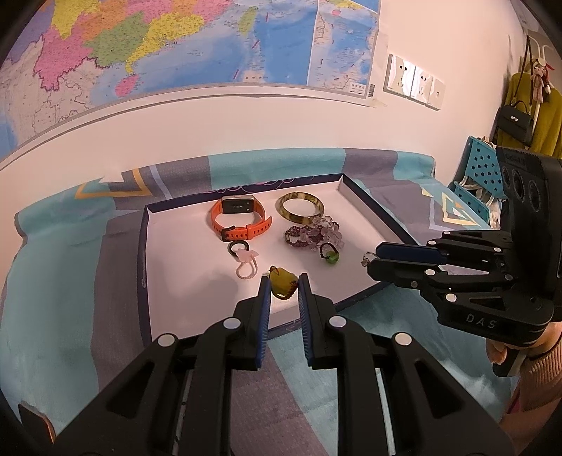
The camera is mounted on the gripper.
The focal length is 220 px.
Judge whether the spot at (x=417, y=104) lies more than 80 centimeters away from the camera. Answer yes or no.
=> No.
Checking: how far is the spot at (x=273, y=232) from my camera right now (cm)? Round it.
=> About 26 centimeters.
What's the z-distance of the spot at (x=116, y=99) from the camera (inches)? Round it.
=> About 8 inches.
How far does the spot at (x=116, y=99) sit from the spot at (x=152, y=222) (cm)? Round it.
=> About 19 centimeters.
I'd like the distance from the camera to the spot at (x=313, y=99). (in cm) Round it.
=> About 32 centimeters.
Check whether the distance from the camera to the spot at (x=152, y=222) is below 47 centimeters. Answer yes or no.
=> Yes.
